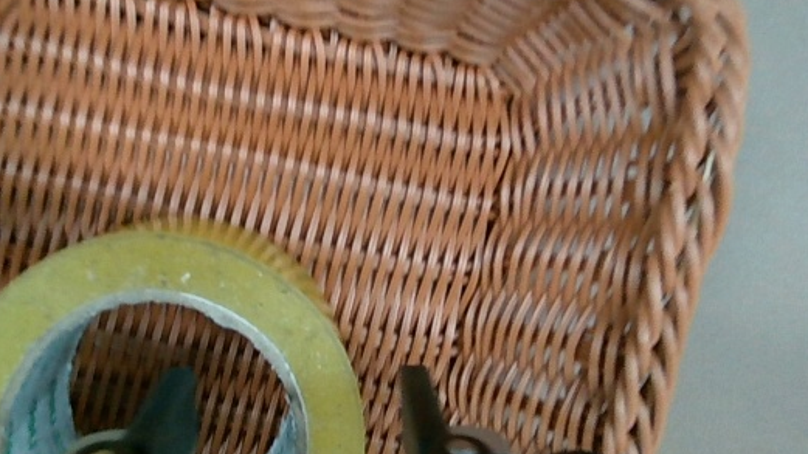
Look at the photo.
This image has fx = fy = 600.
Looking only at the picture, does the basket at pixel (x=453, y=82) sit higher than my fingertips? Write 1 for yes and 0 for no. 1.
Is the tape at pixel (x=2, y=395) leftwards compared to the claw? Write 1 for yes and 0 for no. 1
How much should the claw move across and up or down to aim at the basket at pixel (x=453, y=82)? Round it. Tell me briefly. 0.05 m right and 0.09 m up, then it's aligned.
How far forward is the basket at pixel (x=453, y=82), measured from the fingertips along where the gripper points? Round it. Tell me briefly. About 0.05 m along the axis.
